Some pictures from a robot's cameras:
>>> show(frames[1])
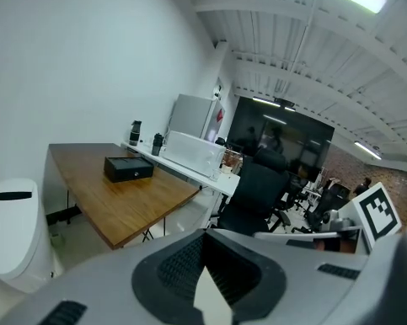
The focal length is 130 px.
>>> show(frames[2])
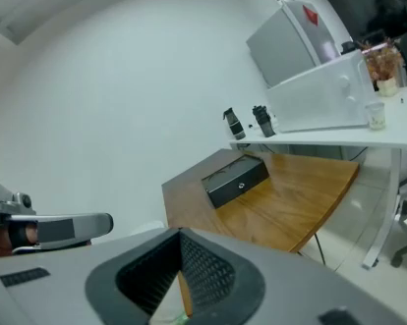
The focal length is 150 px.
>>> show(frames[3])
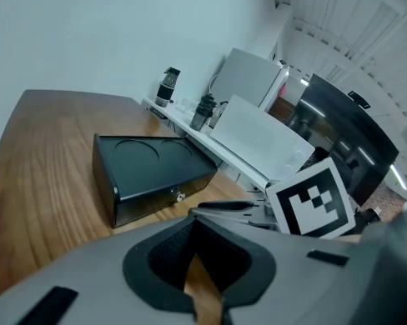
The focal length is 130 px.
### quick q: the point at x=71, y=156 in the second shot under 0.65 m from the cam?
No.

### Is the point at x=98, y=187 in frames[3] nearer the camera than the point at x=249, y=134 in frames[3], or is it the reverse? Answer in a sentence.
Pretty sure it's the point at x=98, y=187 in frames[3].

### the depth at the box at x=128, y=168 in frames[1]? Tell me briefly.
0.58 m from the camera.

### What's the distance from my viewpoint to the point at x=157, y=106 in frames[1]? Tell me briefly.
1.43 m from the camera.

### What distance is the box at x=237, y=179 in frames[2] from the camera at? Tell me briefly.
Around 0.53 m.

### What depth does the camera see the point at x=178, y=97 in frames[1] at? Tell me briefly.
1.56 m from the camera.

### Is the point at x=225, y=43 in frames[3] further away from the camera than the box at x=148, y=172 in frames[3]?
Yes.

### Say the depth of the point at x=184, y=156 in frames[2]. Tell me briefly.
Approximately 1.17 m.

